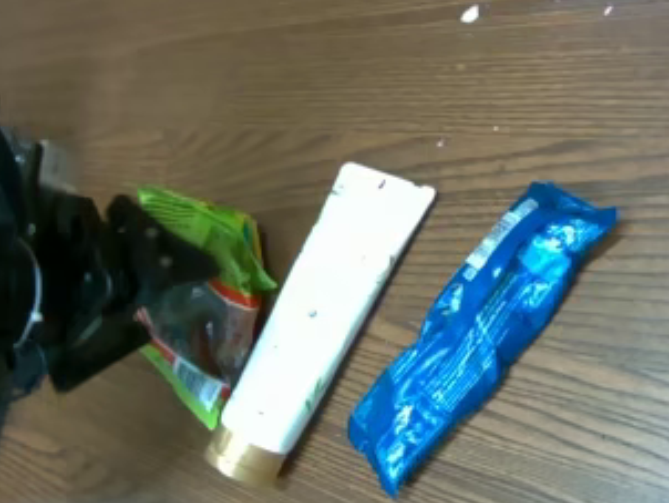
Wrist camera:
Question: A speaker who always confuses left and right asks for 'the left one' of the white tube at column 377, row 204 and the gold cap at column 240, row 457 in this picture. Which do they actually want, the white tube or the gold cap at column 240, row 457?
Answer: the white tube

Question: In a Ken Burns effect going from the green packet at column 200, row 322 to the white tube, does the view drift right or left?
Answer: right

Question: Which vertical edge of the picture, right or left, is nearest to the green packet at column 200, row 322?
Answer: left

